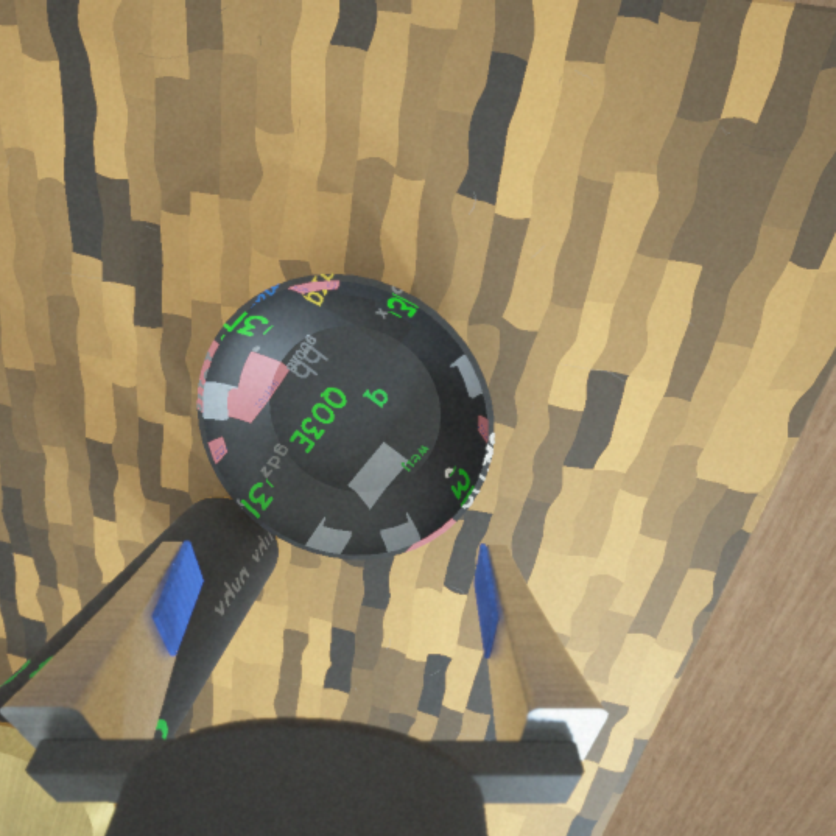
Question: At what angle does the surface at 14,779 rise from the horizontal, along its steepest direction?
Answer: 0 degrees

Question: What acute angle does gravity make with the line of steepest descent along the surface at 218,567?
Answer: 0 degrees

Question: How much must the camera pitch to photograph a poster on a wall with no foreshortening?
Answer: 70 degrees

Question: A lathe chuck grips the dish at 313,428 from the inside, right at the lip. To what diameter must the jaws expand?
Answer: 11.6 cm

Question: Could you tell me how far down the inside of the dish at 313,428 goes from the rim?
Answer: 2.2 cm

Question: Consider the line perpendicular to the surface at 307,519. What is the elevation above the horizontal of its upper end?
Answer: 41 degrees

